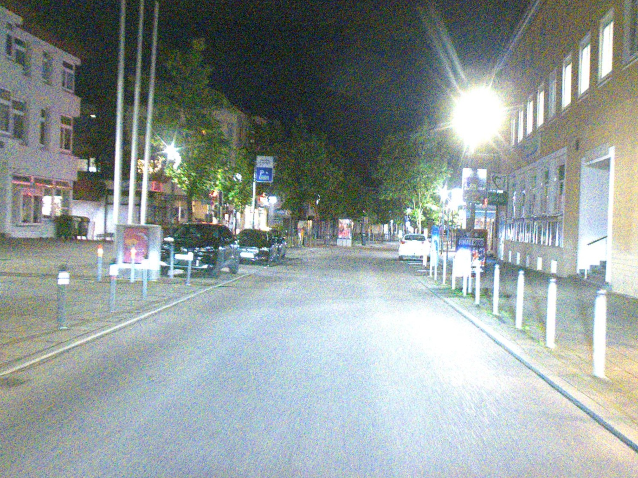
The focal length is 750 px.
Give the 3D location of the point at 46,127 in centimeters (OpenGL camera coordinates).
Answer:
(-1656, 647, -4690)

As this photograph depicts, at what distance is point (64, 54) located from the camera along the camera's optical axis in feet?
158

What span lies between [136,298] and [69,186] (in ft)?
123

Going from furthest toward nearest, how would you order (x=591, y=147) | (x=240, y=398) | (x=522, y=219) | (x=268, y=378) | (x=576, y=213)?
1. (x=522, y=219)
2. (x=576, y=213)
3. (x=591, y=147)
4. (x=268, y=378)
5. (x=240, y=398)

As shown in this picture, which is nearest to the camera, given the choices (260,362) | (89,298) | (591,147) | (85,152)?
(260,362)

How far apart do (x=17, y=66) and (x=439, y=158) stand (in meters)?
30.2

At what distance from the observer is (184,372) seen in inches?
312

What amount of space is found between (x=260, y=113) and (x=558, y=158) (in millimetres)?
38170

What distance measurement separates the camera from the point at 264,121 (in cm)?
6386

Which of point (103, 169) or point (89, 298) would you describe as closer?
point (89, 298)

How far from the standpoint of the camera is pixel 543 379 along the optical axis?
26.0ft

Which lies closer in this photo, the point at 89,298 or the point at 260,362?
the point at 260,362

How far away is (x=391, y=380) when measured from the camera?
25.6 feet

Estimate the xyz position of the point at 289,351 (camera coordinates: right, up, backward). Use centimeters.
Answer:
(-36, -133, -937)

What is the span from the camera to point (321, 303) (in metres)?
15.8

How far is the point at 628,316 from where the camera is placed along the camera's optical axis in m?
13.9

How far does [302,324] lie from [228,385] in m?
4.99

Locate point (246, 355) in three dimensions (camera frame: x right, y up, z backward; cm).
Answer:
(-87, -133, -910)

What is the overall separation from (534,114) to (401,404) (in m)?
29.3

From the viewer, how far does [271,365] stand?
8493 millimetres

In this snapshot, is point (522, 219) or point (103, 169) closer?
point (522, 219)

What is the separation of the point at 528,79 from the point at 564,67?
842cm

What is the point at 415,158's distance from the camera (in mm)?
59706
